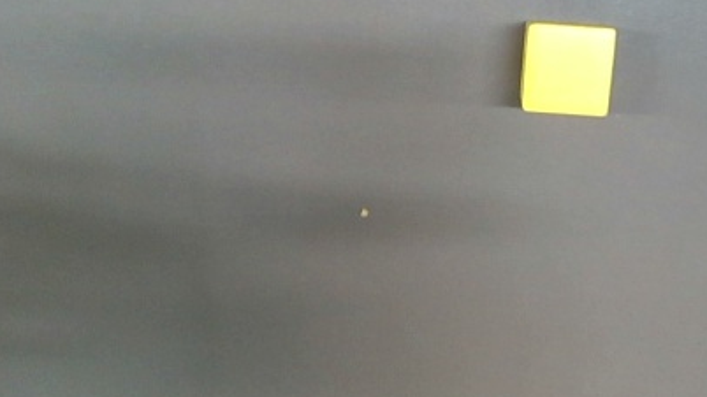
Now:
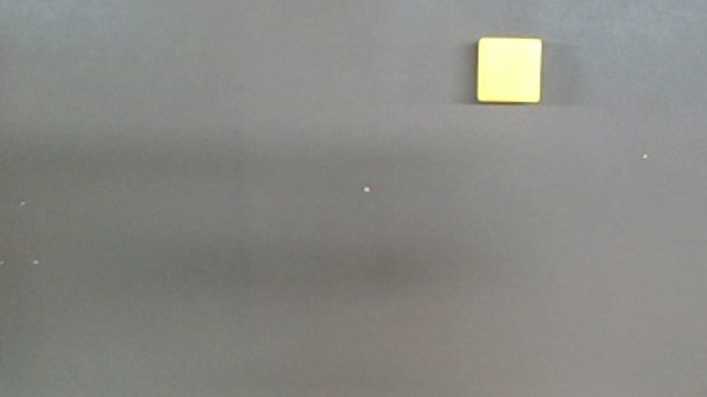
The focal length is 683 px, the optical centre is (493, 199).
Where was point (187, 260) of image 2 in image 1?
[133, 292]
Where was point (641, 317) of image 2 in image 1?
out of view
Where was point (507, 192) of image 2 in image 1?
[551, 223]
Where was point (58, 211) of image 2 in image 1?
out of view
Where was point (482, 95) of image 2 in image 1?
[529, 103]
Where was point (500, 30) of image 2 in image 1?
[554, 9]
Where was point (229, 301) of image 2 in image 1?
[188, 343]
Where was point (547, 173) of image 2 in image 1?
[605, 200]
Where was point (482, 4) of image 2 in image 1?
out of view
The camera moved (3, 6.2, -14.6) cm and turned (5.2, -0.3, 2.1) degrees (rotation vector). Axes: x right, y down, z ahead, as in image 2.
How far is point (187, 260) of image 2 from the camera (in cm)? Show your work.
Match in image 1: (133, 292)
Lens distortion: small
With the camera's turn undone = (133, 292) rotated by (-5.2, 0.3, -2.1) degrees = (136, 369)
Disparity in y = 369 − 260 = 109 px
Pixels from centre = 369 − 199 = 170 px
Depth = (focal length × move down − pixels from centre × move ahead) ÷ disparity = (683 × 6.2 − 170 × (-14.6)) ÷ 109 = (4234.6 − (-2482)) ÷ 109 = 6716.6 ÷ 109 = 61.6 cm
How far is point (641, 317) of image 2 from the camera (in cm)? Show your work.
Match in image 1: out of view, so can't triangulate
Depth ≈ 62.0 cm
